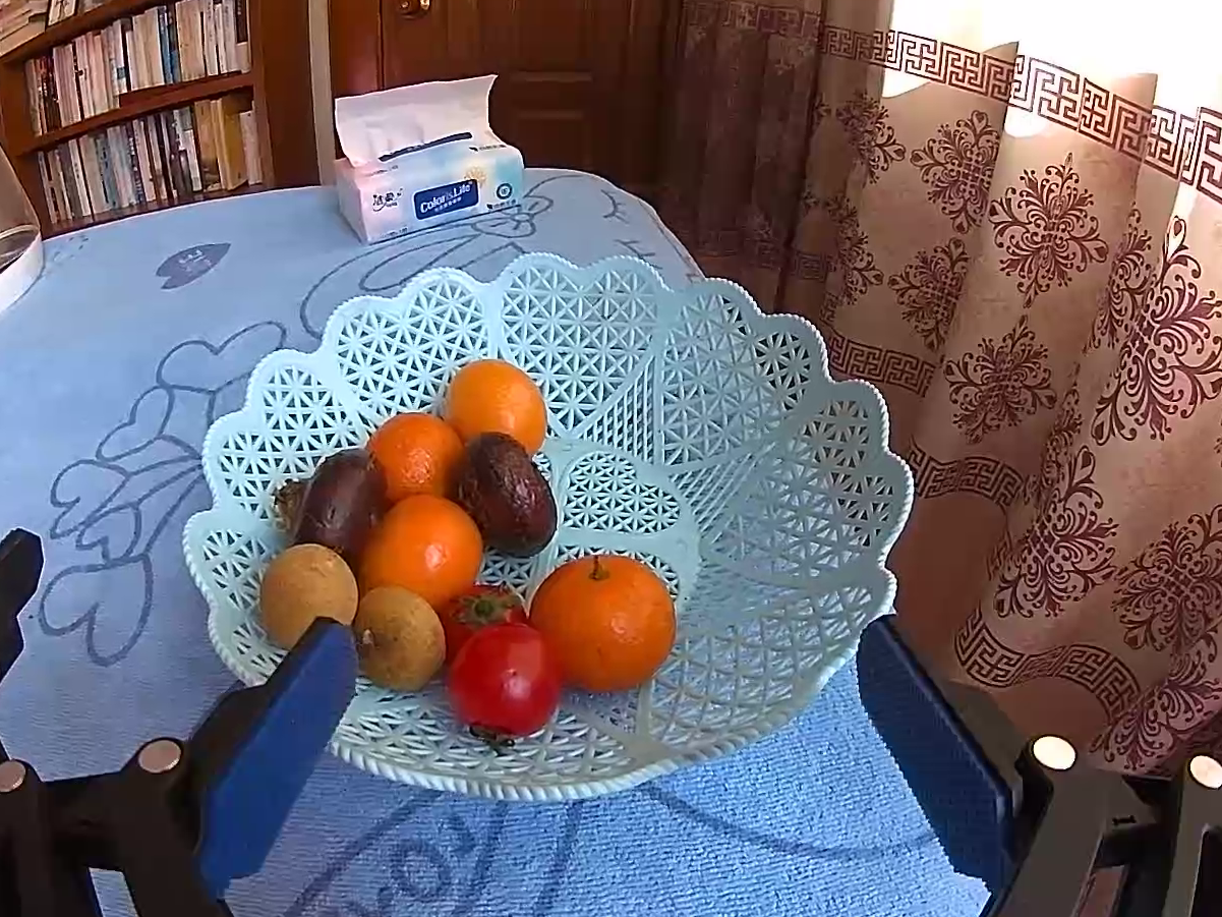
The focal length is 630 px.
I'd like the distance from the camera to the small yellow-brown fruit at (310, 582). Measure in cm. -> 13.7cm
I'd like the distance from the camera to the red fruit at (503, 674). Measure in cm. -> 13.7cm
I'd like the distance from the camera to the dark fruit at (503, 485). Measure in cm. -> 18.2cm
